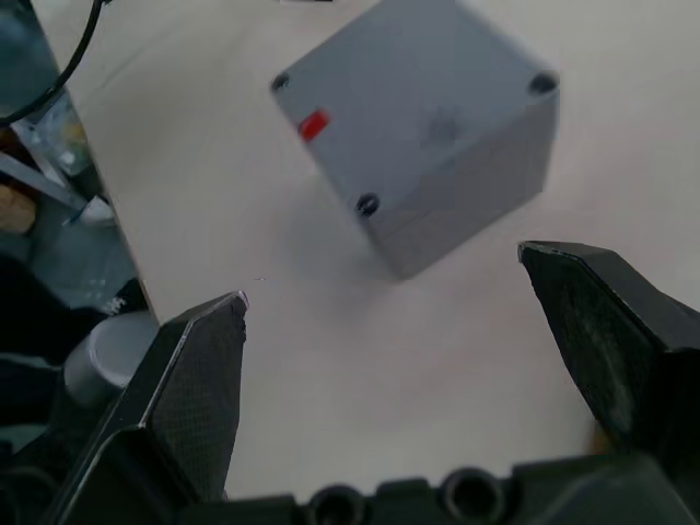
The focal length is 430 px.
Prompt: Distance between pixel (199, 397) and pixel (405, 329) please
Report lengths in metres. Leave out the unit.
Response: 0.103

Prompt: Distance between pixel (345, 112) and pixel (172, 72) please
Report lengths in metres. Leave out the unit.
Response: 0.193

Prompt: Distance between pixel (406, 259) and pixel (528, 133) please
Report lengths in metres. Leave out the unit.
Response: 0.058

